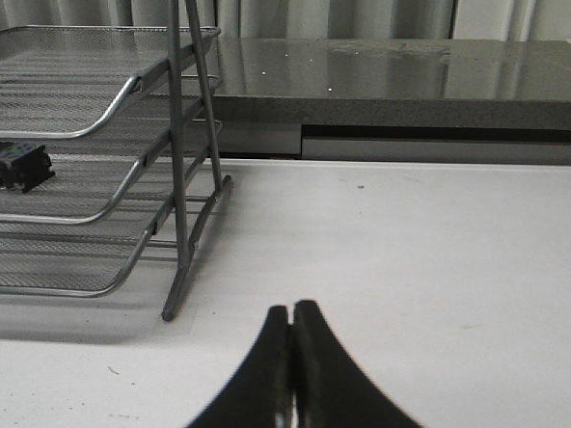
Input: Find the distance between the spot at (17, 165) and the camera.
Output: Approximately 0.368 m.
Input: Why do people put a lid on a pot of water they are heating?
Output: A lid traps heat, so the water boils faster.
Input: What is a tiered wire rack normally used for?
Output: It is used for storing and organising items on several levels.
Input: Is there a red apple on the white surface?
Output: No, there is no apple on the white surface.
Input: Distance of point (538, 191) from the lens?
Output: Approximately 0.602 m.
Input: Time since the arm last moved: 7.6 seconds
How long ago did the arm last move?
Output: 7.6 seconds ago
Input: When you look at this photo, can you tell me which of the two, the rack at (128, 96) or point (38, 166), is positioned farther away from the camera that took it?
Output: Point (38, 166).
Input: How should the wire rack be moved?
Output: Hold its frame firmly and keep it level.
